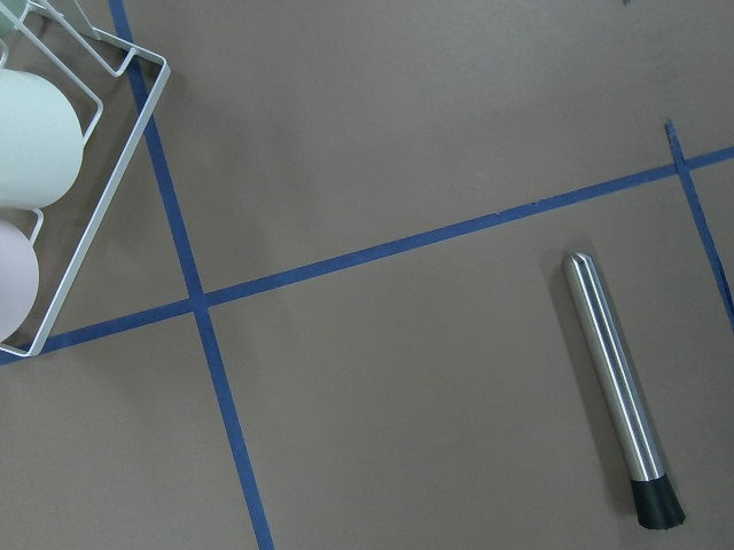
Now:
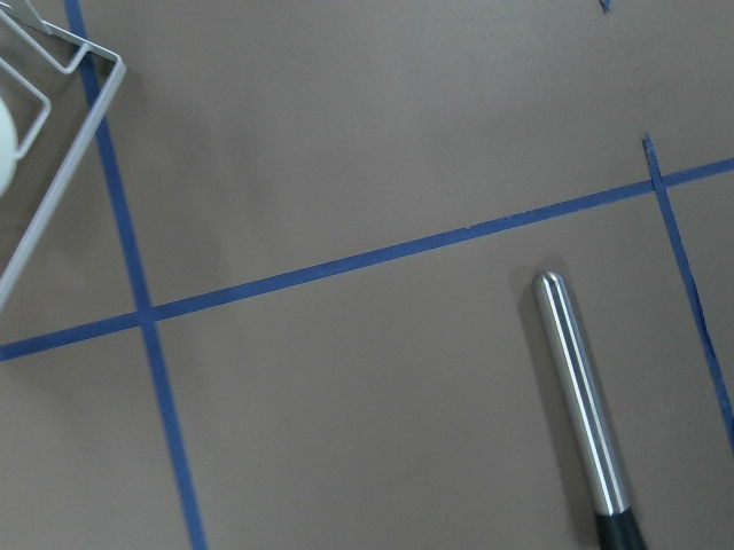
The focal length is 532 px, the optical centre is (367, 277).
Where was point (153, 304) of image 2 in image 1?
[204, 291]
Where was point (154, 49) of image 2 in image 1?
[197, 51]
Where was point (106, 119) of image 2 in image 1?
[153, 118]
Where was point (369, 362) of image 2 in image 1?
[408, 343]
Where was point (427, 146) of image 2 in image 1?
[457, 135]
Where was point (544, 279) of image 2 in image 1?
[573, 259]
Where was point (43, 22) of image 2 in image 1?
[93, 28]
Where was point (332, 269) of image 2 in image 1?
[370, 255]
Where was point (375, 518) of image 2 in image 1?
[418, 491]
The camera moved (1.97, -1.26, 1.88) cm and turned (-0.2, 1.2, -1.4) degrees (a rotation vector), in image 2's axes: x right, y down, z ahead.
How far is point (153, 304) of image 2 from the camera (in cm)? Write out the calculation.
Same point in image 1: (204, 291)
Lens distortion: small
With the camera's turn undone = (204, 291) rotated by (0.2, -1.2, 1.4) degrees = (191, 285)
Shift in x = 191 - 153 = 38 px
Pixels from centre = 191 - 367 = -176 px
Depth = (focal length · move right - pixels from centre · move ahead) / shift = (532 · 1.97 - (-176) · 1.88) / 38 = (1048.04 - (-330.88)) / 38 = 1378.92 / 38 = 36.3 cm
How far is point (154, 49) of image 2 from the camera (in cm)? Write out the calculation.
Same point in image 1: (197, 51)
Lens distortion: small
With the camera's turn undone = (197, 51) rotated by (0.2, -1.2, 1.4) degrees = (190, 43)
Shift in x = 190 - 154 = 36 px
Pixels from centre = 190 - 367 = -177 px
Depth = (focal length · move right - pixels from centre · move ahead) / shift = (532 · 1.97 - (-177) · 1.88) / 36 = (1048.04 - (-332.76)) / 36 = 1380.8 / 36 = 38.4 cm
